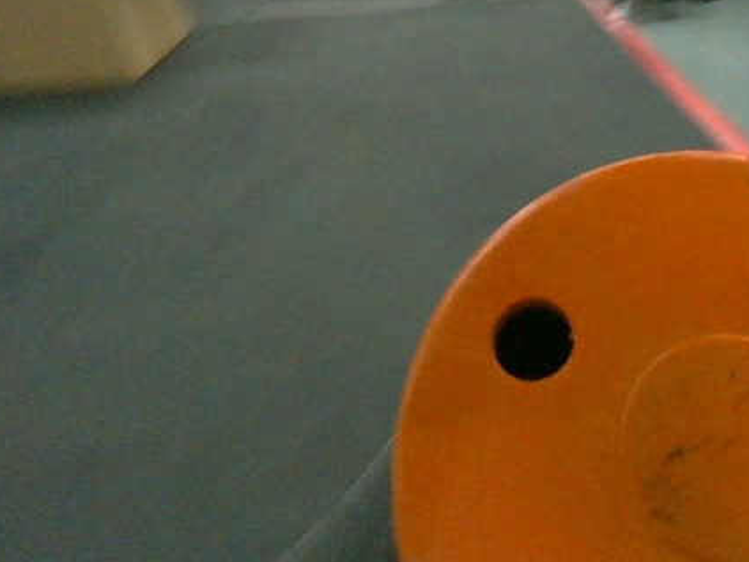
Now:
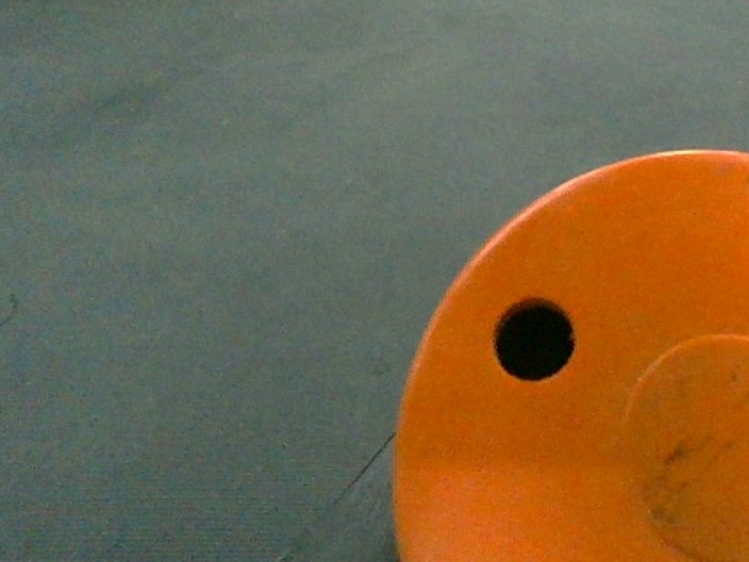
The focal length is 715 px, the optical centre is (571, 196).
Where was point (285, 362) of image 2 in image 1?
[262, 546]
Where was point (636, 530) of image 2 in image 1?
moved
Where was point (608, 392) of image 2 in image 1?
moved
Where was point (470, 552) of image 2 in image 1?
moved
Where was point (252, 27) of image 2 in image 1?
[128, 152]
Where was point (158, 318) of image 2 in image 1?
[106, 523]
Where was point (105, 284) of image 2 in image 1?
[32, 495]
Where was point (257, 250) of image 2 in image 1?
[199, 421]
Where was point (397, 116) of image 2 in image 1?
[311, 237]
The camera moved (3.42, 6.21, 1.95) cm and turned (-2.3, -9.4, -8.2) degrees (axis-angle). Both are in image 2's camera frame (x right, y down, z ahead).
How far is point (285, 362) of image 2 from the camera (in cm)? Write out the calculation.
Same point in image 1: (262, 546)
Lens distortion: small
With the camera's turn undone = (262, 546) rotated by (2.3, 9.4, 8.2) degrees = (356, 456)
Shift in y = 456 - 362 = 94 px
Pixels from centre = 456 - 196 = 260 px
Depth = (focal length · move down - pixels from centre · move ahead) / shift = (715 · 6.21 - 260 · 1.95) / 94 = (4440.15 - 507) / 94 = 3933.15 / 94 = 41.8 cm
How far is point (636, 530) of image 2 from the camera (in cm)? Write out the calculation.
Same point in image 1: it moved, so can't triangulate
Depth by eye ≈ 6.8 cm
